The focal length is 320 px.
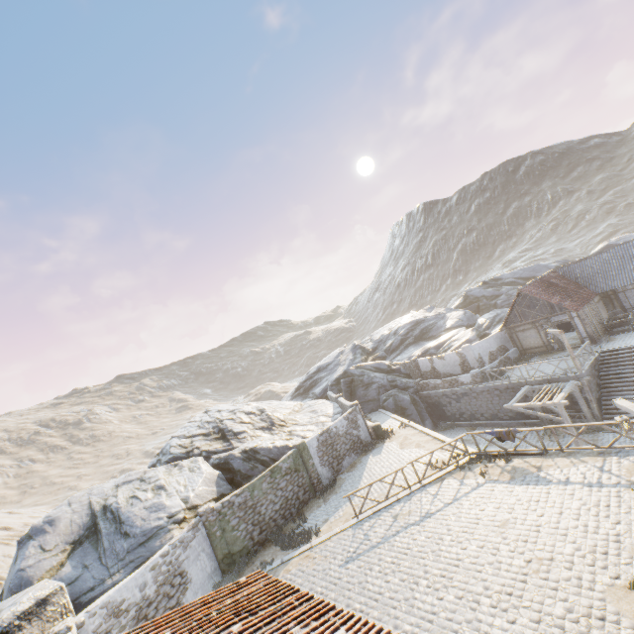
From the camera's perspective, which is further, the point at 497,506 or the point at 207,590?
the point at 207,590

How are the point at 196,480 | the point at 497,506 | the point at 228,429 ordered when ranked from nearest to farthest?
the point at 497,506
the point at 196,480
the point at 228,429

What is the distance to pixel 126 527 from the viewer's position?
15.1 meters

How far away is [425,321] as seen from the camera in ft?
145

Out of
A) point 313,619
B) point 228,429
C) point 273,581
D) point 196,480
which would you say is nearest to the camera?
point 313,619

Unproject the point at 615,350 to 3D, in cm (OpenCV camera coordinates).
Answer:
(2049, 228, 2175)

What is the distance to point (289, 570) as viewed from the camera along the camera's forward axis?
44.4ft

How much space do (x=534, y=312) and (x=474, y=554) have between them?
22.4 meters

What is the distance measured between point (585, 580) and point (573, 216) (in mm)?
97211

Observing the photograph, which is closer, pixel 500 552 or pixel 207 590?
pixel 500 552

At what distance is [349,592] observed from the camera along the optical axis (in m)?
11.0

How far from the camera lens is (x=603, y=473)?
451 inches

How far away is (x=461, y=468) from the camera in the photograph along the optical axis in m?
15.5

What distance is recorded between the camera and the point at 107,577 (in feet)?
43.6

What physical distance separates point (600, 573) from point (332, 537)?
385 inches

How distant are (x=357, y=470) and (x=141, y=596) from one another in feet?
40.7

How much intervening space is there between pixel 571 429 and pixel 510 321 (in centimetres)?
1196

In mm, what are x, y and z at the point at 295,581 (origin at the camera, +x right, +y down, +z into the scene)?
(-856, 10605, 12734)

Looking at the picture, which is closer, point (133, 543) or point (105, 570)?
point (105, 570)

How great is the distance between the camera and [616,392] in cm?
2028

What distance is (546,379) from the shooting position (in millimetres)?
21922

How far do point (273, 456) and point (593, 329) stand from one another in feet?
85.0

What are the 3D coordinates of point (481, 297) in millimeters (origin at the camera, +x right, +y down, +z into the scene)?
(23804, -2788, 45750)
